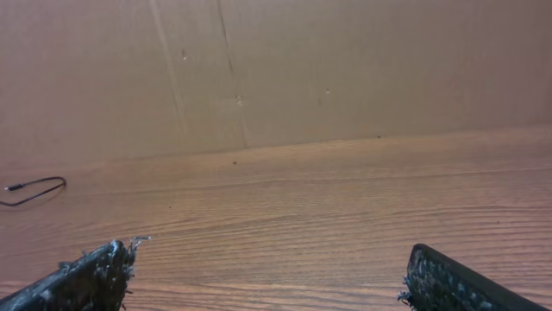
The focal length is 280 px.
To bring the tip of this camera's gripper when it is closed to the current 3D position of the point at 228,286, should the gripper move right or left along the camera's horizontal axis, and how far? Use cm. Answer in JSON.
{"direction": "left", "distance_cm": 5.2}

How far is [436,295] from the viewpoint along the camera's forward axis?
0.080 m

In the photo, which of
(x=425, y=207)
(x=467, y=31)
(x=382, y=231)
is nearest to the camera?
(x=382, y=231)

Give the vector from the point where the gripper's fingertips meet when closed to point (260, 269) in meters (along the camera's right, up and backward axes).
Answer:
(-0.015, -0.103, -0.241)

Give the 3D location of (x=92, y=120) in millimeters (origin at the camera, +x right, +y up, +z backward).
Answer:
(-452, 84, -694)

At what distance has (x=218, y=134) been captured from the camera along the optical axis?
665mm

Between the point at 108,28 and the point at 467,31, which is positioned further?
the point at 108,28

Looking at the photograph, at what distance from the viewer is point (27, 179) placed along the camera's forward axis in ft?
2.329

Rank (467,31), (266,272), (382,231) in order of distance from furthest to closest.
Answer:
(467,31), (382,231), (266,272)

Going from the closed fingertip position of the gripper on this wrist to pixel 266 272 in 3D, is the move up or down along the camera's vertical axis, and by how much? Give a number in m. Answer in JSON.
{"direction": "down", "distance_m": 0.104}

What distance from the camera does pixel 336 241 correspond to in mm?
357

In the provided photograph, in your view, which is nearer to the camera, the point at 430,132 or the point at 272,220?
the point at 272,220

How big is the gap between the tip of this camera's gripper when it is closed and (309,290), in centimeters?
23.5

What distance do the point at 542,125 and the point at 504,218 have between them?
1.120ft

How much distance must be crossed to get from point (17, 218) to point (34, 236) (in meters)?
0.109

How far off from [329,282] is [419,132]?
432mm

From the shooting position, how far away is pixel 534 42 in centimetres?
50.6

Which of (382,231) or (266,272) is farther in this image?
(382,231)

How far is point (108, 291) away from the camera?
3.21 inches

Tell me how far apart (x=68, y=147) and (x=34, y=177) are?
11.0 cm

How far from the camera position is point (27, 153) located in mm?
764

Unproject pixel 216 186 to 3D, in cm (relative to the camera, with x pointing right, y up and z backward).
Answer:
(-10.9, -6.0, -53.2)

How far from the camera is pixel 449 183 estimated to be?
1.400ft

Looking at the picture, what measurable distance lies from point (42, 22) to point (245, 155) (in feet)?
1.748

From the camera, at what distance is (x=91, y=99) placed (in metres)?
0.672

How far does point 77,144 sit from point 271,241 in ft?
2.100

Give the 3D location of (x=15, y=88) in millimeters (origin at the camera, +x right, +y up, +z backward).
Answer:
(-639, 162, -686)
